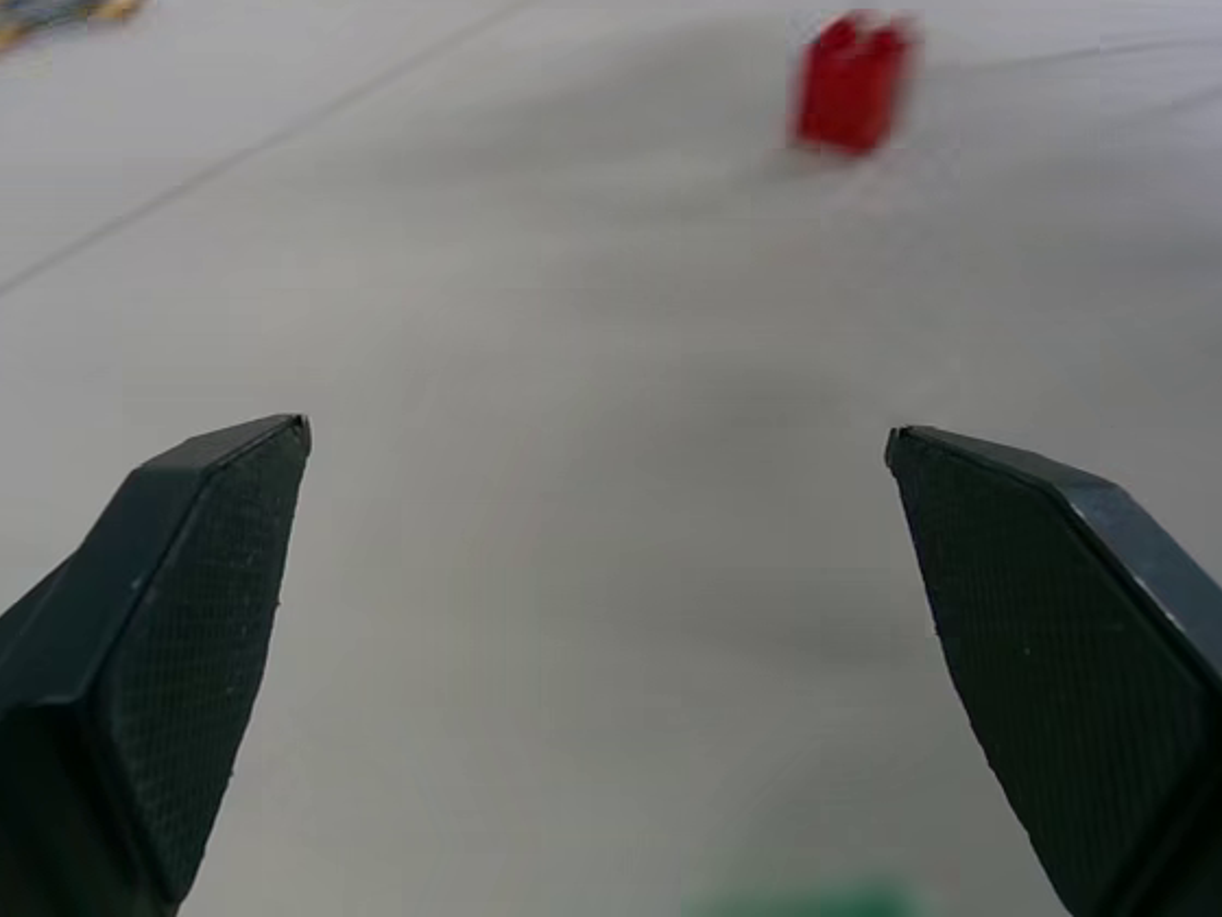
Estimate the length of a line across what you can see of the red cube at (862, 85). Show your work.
Physical size ≈ 3.7 cm
Endpoints: (802, 70), (903, 96)
Size in pixels = √((903 - 802)² + (96 - 70)²) = 104 px
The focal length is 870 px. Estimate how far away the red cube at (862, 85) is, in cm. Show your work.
Depth = focal length × physical size / size in pixels = 870 × 3.7 / 104 = 31.0 cm
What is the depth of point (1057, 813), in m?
0.07
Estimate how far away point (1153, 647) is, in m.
0.06
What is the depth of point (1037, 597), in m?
0.07
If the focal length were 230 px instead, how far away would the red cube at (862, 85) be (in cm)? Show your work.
Depth = focal length × physical size / size in pixels = 230 × 3.7 / 104 = 8.2 cm
